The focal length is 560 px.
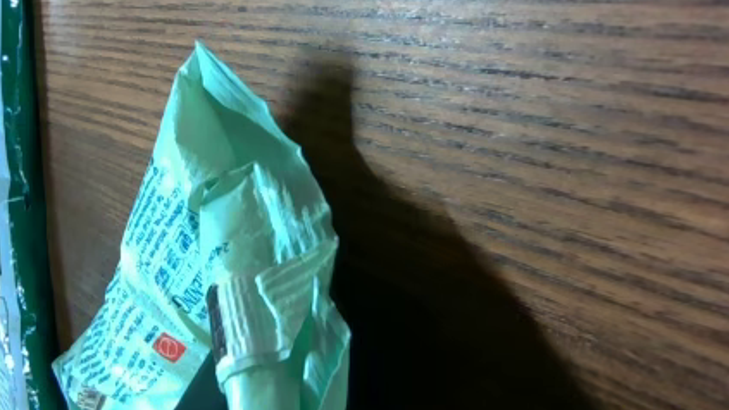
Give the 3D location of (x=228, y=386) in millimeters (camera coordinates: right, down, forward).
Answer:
(-18, 23, 72)

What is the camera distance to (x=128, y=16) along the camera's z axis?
12.2 cm

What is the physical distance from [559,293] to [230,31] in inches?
2.81

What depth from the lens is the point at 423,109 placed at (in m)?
0.081

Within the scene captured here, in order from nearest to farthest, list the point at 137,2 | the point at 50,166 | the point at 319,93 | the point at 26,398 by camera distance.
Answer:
the point at 319,93
the point at 137,2
the point at 50,166
the point at 26,398

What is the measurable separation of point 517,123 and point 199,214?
0.046 meters

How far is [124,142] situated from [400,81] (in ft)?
0.284

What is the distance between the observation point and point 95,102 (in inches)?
5.58

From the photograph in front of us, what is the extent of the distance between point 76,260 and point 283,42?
12.3cm

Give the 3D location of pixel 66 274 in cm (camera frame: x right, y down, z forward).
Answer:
(-10.2, 2.4, 18.2)

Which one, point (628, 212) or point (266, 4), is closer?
point (628, 212)

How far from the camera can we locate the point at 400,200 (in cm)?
8.7

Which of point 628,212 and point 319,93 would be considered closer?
point 628,212

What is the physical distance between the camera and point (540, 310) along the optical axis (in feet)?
0.254

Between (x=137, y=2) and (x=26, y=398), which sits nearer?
(x=137, y=2)

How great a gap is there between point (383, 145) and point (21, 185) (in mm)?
144

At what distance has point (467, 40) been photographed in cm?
7.4

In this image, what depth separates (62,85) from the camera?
0.153 meters

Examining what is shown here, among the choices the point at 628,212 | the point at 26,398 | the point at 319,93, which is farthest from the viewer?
the point at 26,398

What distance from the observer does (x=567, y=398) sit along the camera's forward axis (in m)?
0.078

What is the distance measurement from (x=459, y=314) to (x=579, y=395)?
1.8 cm

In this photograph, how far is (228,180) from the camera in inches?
3.24

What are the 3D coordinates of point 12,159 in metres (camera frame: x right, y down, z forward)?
(-0.114, -0.014, 0.167)
